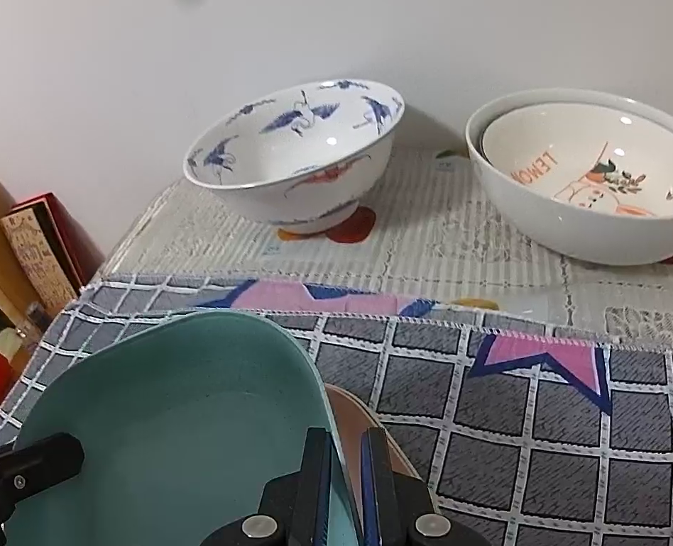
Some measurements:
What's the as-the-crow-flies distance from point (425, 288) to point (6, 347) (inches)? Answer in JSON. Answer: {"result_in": 35.4}
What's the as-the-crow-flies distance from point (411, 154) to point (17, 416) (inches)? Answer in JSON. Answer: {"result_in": 17.0}
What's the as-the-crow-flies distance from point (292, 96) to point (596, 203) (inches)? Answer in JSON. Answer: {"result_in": 11.3}
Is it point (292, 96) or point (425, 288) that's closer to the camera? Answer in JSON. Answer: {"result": "point (425, 288)"}
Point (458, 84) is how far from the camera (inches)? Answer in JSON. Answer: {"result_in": 14.5}
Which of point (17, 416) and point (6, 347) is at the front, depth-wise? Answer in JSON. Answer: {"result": "point (17, 416)"}
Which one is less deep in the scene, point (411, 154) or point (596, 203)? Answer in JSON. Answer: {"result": "point (596, 203)"}
